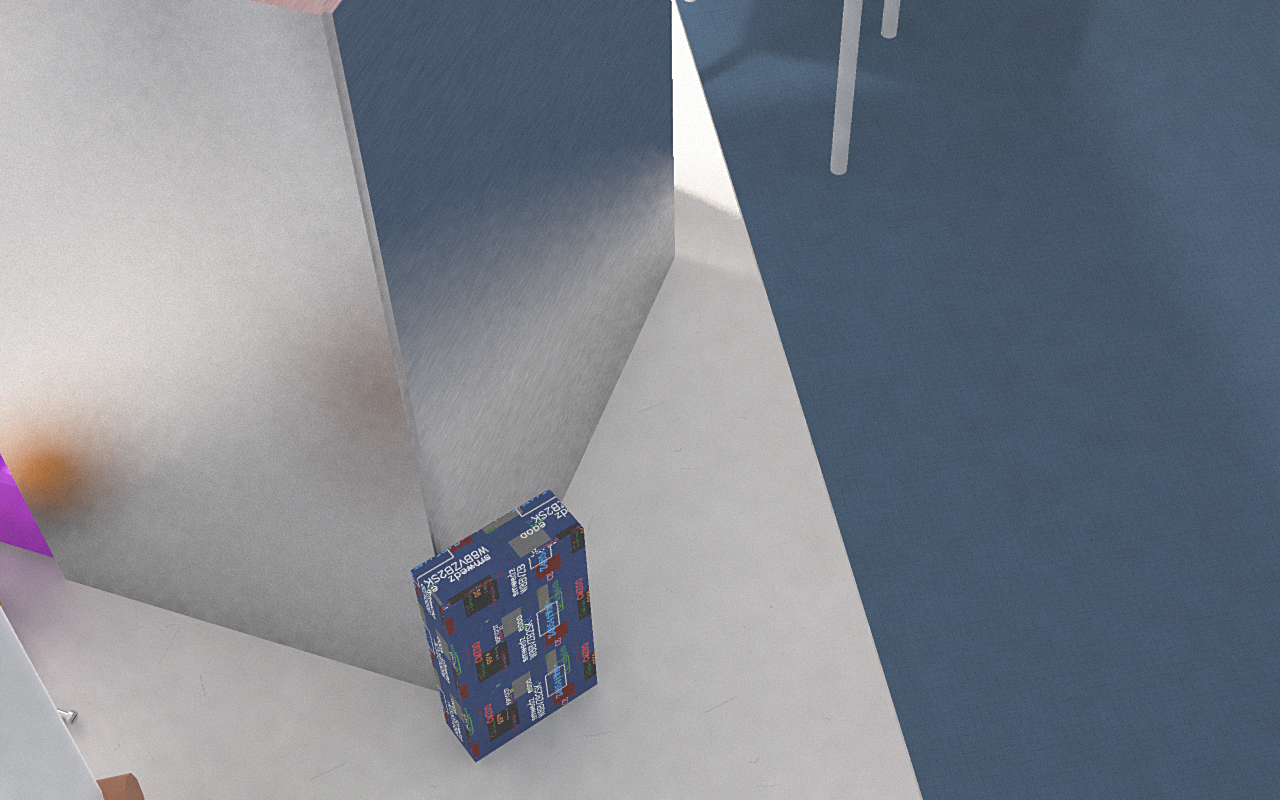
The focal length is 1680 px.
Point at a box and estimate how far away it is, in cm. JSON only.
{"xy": [509, 623], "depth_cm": 102.4}
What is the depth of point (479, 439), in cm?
102.7
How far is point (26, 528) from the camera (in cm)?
119.9
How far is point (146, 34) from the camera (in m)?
0.75
